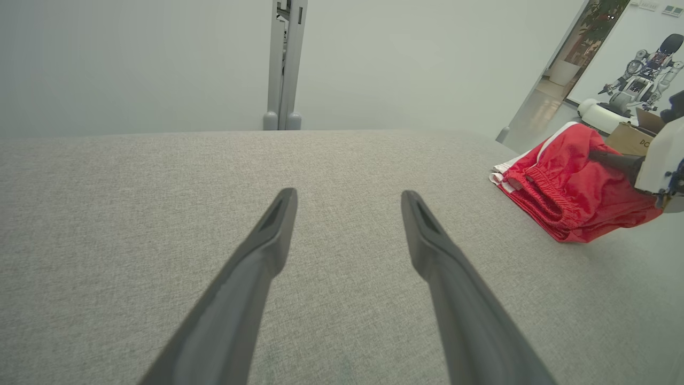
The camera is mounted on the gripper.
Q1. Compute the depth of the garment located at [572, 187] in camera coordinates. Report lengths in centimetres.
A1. 34.3

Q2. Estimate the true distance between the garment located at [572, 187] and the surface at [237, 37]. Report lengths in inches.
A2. 26.9

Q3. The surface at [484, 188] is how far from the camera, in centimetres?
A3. 38.6

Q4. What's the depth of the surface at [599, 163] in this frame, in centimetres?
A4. 33.2

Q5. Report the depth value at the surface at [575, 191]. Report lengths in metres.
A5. 0.339

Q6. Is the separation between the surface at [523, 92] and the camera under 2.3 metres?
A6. yes

